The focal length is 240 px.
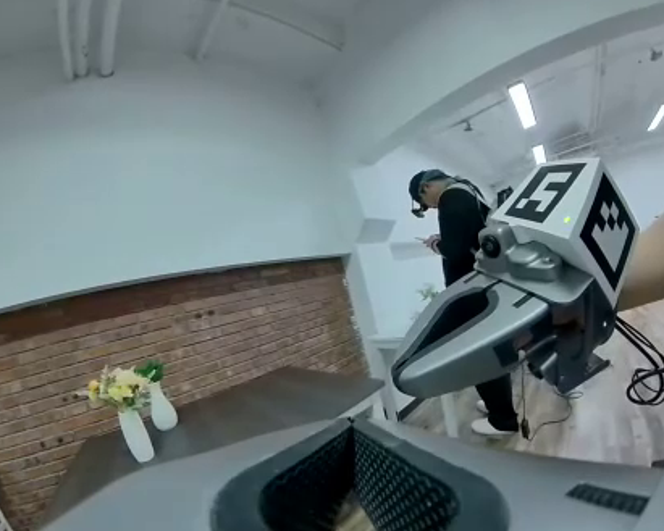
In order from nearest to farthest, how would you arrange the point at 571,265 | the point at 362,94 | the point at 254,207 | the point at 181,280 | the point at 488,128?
the point at 571,265
the point at 181,280
the point at 254,207
the point at 362,94
the point at 488,128

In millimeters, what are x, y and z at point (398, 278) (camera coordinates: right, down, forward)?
(573, 105, 2061)

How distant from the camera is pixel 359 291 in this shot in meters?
1.883

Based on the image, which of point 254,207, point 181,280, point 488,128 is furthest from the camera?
point 488,128

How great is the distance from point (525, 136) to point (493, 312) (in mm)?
4930

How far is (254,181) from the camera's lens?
154.8 cm

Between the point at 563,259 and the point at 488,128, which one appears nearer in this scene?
the point at 563,259

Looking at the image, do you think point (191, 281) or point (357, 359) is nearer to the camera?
point (191, 281)

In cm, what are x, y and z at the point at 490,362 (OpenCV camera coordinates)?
(9.3, 5.5, 11.8)

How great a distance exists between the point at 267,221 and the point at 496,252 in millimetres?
1495

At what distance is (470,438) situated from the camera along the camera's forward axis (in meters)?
1.191

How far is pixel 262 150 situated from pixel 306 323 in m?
1.243

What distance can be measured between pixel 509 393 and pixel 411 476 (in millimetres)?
1619

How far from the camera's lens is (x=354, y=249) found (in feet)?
6.154

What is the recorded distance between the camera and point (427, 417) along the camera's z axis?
1583mm

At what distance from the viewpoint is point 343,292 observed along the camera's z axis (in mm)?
1936

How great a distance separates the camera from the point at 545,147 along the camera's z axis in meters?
3.436

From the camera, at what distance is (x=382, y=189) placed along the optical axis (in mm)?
1979

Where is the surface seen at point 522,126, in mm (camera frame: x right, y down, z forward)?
(2847, -2273, 2946)

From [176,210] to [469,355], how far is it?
1465 millimetres

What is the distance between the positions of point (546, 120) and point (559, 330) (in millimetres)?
4748

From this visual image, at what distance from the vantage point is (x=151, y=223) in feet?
3.663

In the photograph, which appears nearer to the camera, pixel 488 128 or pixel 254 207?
pixel 254 207
